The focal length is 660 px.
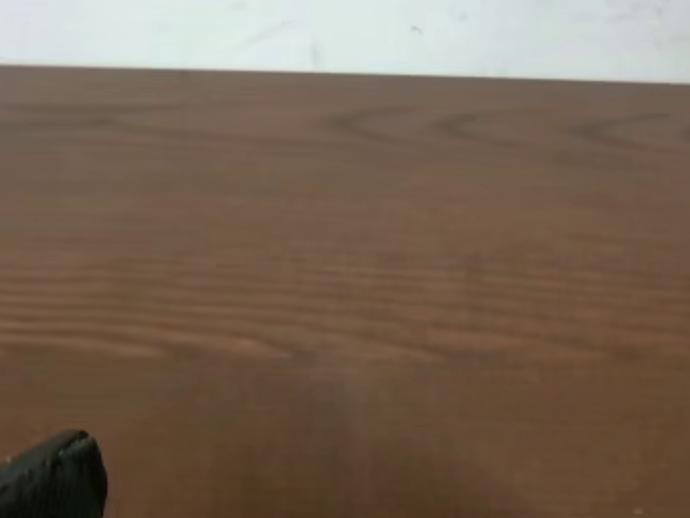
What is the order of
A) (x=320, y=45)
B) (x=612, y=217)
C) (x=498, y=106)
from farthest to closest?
(x=320, y=45)
(x=498, y=106)
(x=612, y=217)

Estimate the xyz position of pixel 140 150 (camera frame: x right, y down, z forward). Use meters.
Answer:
(-0.147, -0.080, 0.495)

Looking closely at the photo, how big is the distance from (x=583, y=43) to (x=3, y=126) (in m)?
0.487

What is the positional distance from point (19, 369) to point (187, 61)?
36.0 cm

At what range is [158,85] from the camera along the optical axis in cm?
58.4

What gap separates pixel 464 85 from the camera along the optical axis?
22.86 inches

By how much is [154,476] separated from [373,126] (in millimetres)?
322

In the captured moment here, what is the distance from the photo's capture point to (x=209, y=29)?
1.926 ft

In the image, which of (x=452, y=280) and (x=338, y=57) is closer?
(x=452, y=280)

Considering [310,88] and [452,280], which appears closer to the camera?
[452,280]

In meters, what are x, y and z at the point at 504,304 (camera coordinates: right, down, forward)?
(0.088, 0.025, 0.355)

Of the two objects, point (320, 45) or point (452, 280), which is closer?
point (452, 280)

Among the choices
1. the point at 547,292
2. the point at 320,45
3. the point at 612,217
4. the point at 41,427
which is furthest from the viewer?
the point at 320,45

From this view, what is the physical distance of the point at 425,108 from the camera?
0.544 m

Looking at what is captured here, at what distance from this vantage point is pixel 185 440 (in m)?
0.294

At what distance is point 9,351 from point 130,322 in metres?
0.056

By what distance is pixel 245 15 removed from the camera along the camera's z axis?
57.7 centimetres

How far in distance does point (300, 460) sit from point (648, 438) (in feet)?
0.504

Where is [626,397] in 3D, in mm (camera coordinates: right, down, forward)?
(134, 66, 302)

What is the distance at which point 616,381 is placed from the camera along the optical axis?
31.0cm

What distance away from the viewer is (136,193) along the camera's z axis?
45.0 centimetres

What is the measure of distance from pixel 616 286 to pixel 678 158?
0.176m

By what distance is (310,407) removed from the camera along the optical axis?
30.6 cm
